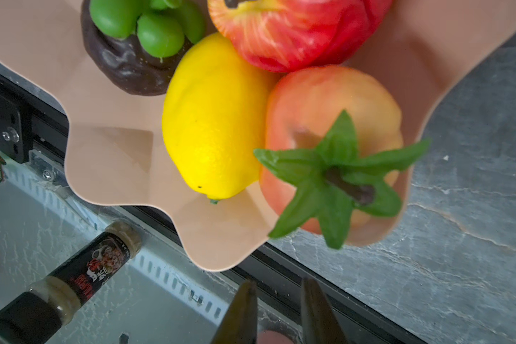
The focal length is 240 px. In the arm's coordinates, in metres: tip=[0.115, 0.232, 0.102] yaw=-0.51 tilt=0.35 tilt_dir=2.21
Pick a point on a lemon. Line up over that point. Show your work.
Lemon: pixel (213, 118)
Spot straight below the gripper: (315, 185)
Gap right in the image ≈ -0.035 m
Gap up in the image ≈ 0.057 m
Image right, in the arm's axes = (cos(yaw), sin(yaw)) = (cos(-0.51), sin(-0.51)) = (0.873, -0.488)
Image up, in the arm's axes = (-sin(yaw), cos(yaw)) = (0.488, 0.873)
Move = gap right × image right + gap up × image up = -0.035 × (0.873, -0.488) + 0.057 × (0.488, 0.873) = (-0.003, 0.067) m
Target = tip + move = (0.115, 0.232) + (-0.003, 0.067) = (0.112, 0.299) m
Length of the move = √((-0.003)² + 0.067²) = 0.067 m
Lined up before the move (within 0.02 m)? 0.067 ≥ 0.02, so no
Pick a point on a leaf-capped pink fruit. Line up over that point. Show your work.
Leaf-capped pink fruit: pixel (313, 118)
Spot straight below the gripper: (315, 185)
Gap right in the image ≈ 0.012 m
Gap up in the image ≈ 0.064 m
Image right, in the arm's axes = (cos(yaw), sin(yaw)) = (cos(-0.51), sin(-0.51)) = (0.873, -0.488)
Image up, in the arm's axes = (-sin(yaw), cos(yaw)) = (0.488, 0.873)
Move = gap right × image right + gap up × image up = 0.012 × (0.873, -0.488) + 0.064 × (0.488, 0.873) = (0.042, 0.050) m
Target = tip + move = (0.115, 0.232) + (0.042, 0.050) = (0.157, 0.282) m
Length of the move = √(0.042² + 0.050²) = 0.065 m
Lined up before the move (within 0.02 m)? 0.065 ≥ 0.02, so no
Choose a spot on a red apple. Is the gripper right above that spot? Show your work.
Red apple: pixel (299, 3)
Spot straight below the gripper: (315, 185)
Gap right in the image ≈ 0.005 m (as if seen from straight overhead; perspective puts the point's pixel left of the landing spot)
Gap up in the image ≈ 0.094 m
Image right, in the arm's axes = (cos(yaw), sin(yaw)) = (cos(-0.51), sin(-0.51)) = (0.873, -0.488)
Image up, in the arm's axes = (-sin(yaw), cos(yaw)) = (0.488, 0.873)
Move = gap right × image right + gap up × image up = 0.005 × (0.873, -0.488) + 0.094 × (0.488, 0.873) = (0.050, 0.080) m
Target = tip + move = (0.115, 0.232) + (0.050, 0.080) = (0.165, 0.312) m
Length of the move = √(0.050² + 0.080²) = 0.094 m
Lined up (within 0.02 m)? 0.094 ≥ 0.02, so no
